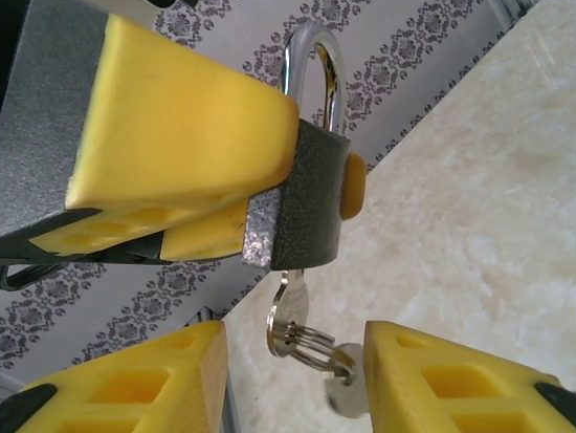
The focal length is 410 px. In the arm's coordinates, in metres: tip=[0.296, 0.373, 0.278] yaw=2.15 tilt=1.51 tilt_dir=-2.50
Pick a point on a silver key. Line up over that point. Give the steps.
Silver key: at (284, 303)
Spot straight below the gripper: (296, 341)
Offset right in the image ≈ 0.007 m (measured in the arm's xy plane; from this camera angle, the point appears left of the landing spot)
Offset up in the image ≈ -0.002 m
Image right, in the arm's axes = (cos(yaw), sin(yaw)) = (cos(2.15), sin(2.15)) = (-0.547, 0.837)
Image up, in the arm's axes = (-sin(yaw), cos(yaw)) = (-0.837, -0.547)
Move = offset right * image right + offset up * image up = 0.007 * (-0.547, 0.837) + (-0.002) * (-0.837, -0.547) = (-0.002, 0.007) m
New position = tip + move = (0.296, 0.373) + (-0.002, 0.007) = (0.294, 0.380) m
Length of the move = sqrt((-0.002)^2 + 0.007^2) = 0.007 m
Lined up already (within 0.02 m)? 0.007 < 0.02, so yes
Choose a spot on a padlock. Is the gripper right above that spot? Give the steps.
Padlock: at (313, 200)
Spot straight below the gripper: (296, 341)
Offset right in the image ≈ 0.025 m
Offset up in the image ≈ 0.004 m
Image right, in the arm's axes = (cos(yaw), sin(yaw)) = (cos(2.15), sin(2.15)) = (-0.547, 0.837)
Image up, in the arm's axes = (-sin(yaw), cos(yaw)) = (-0.837, -0.547)
Move = offset right * image right + offset up * image up = 0.025 * (-0.547, 0.837) + 0.004 * (-0.837, -0.547) = (-0.017, 0.019) m
New position = tip + move = (0.296, 0.373) + (-0.017, 0.019) = (0.279, 0.392) m
Length of the move = sqrt((-0.017)^2 + 0.019^2) = 0.025 m
Lined up (within 0.02 m)? 0.025 >= 0.02, so no
